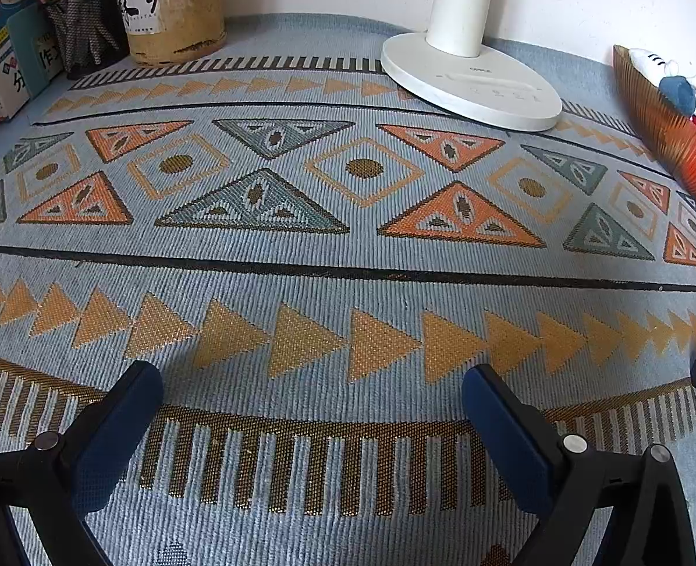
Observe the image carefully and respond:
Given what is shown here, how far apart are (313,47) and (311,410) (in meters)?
0.28

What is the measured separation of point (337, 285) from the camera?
0.432 ft

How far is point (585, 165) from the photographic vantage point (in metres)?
0.20

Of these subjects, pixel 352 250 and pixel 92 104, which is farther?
pixel 92 104

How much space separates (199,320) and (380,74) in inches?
8.62

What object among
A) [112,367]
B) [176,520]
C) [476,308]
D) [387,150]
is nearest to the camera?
[176,520]

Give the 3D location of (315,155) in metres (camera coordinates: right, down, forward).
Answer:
(-0.016, -0.064, 0.172)

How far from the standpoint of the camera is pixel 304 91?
21.0cm

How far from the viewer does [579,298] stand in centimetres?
13.9

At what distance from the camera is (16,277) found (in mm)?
114

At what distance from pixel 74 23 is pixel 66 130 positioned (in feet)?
0.46

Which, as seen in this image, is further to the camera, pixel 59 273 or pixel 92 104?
pixel 92 104

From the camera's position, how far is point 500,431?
0.08 metres

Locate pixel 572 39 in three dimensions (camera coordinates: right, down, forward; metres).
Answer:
(0.265, -0.263, 0.273)

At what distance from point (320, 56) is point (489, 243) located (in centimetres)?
20.8

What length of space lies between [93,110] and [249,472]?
0.26 m

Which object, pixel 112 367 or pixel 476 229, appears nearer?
pixel 112 367

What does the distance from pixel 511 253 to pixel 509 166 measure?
6.9 cm

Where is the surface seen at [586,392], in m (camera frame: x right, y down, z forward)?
(0.096, 0.044, 0.115)

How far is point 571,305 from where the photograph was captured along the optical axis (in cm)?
13.7

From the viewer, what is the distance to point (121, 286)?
0.12 metres

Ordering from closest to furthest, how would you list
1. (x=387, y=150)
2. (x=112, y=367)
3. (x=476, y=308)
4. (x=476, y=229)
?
(x=112, y=367) → (x=476, y=308) → (x=476, y=229) → (x=387, y=150)

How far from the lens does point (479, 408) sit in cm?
9.8
